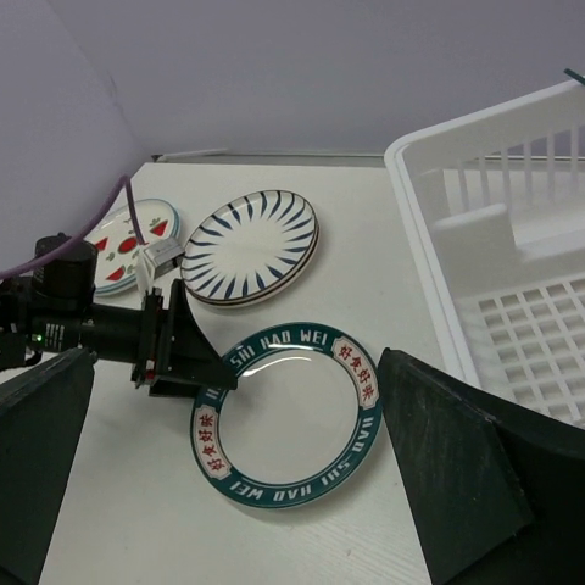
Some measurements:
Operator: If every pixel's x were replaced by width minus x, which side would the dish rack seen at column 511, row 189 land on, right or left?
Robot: Left
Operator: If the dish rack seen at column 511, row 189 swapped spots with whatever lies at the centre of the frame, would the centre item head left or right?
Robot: Right
